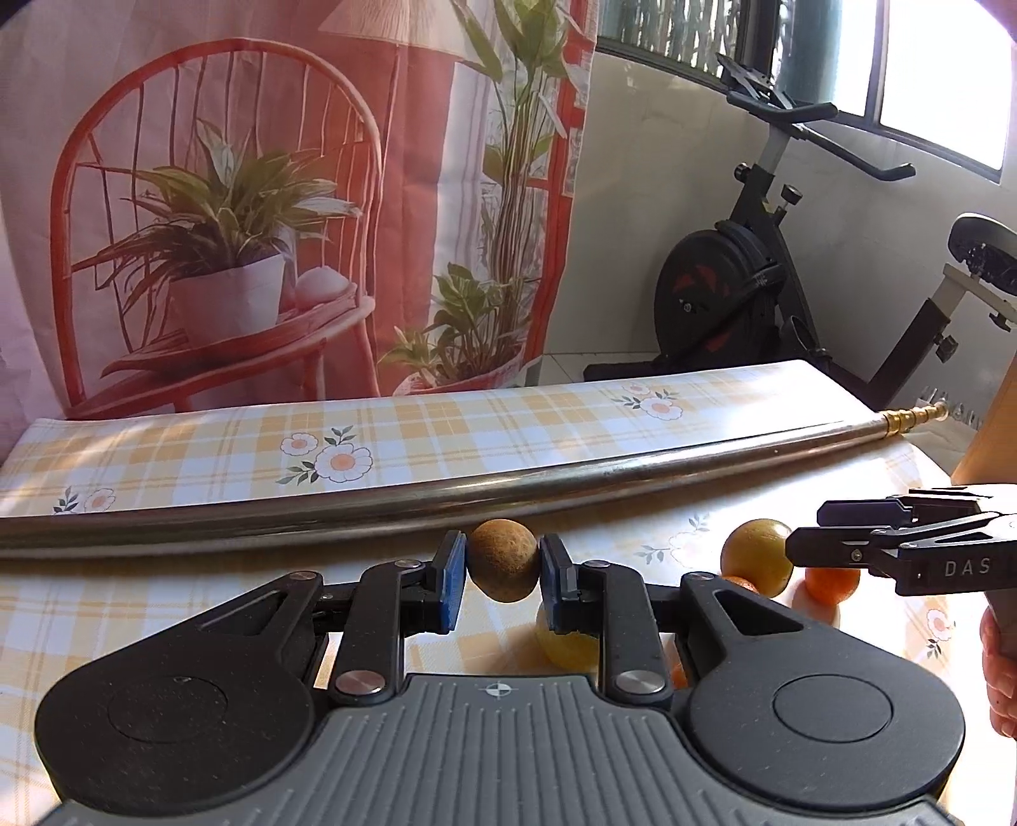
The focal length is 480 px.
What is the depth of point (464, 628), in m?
0.21
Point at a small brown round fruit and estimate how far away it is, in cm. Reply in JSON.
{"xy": [503, 563], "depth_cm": 13.2}
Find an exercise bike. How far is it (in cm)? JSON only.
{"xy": [725, 279], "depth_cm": 109.6}
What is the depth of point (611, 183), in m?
1.22
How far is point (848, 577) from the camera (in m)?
0.22
